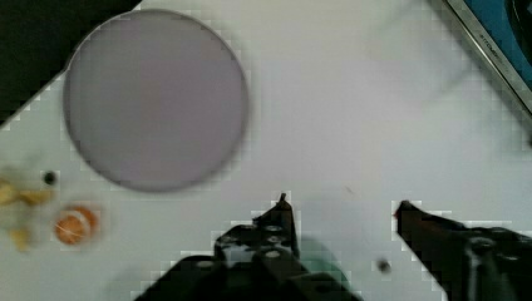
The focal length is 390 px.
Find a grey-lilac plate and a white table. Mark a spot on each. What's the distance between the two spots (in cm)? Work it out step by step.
Grey-lilac plate: pixel (156, 98), depth ≈ 52.3 cm
White table: pixel (350, 113), depth ≈ 54.0 cm
Difference across the image ≈ 26.7 cm
Depth difference = 54.0 - 52.3 = 1.7 cm
Straight-line distance = √(difference across the image² + depth difference²) = √(26.7² + 1.7²) = 26.8 cm
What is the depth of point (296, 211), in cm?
53.7
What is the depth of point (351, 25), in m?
0.541
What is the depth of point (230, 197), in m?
0.539
